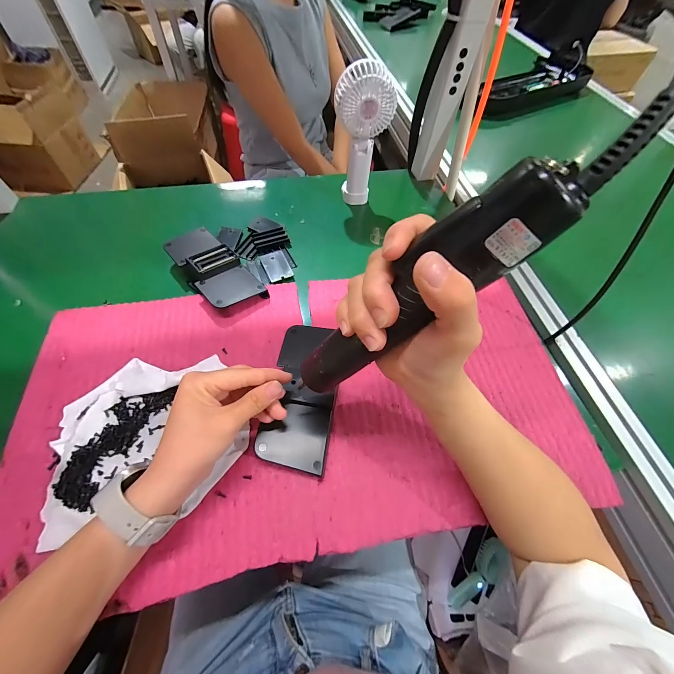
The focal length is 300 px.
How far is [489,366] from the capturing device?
0.38m

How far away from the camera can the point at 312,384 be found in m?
0.24

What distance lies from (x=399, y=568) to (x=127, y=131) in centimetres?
135.0

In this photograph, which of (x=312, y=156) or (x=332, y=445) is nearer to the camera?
(x=332, y=445)

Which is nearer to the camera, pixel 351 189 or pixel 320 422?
pixel 320 422

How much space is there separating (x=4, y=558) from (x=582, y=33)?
91.07 inches

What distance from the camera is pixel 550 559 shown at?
0.788 feet

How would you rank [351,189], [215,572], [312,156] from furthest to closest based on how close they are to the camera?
1. [312,156]
2. [351,189]
3. [215,572]

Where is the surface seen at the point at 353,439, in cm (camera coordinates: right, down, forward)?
(1.7, 11.1, 32.6)

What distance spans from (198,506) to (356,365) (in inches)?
8.27

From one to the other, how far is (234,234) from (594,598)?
56.3cm

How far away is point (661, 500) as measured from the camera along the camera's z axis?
0.32 m

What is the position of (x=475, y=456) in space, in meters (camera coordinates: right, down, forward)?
(0.104, 0.089, 0.226)

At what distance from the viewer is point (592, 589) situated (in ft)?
0.69

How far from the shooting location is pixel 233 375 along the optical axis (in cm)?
26.5

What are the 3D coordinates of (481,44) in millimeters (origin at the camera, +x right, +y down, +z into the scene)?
(209, -426, 438)

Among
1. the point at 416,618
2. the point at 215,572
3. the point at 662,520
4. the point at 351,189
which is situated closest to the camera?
the point at 215,572

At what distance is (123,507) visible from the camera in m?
0.22

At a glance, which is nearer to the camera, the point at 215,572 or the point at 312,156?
the point at 215,572

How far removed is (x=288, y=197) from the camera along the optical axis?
55.6 centimetres

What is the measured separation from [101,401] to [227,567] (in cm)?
21.8

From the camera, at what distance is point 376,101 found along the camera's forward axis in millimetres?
416

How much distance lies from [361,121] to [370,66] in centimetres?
6.1
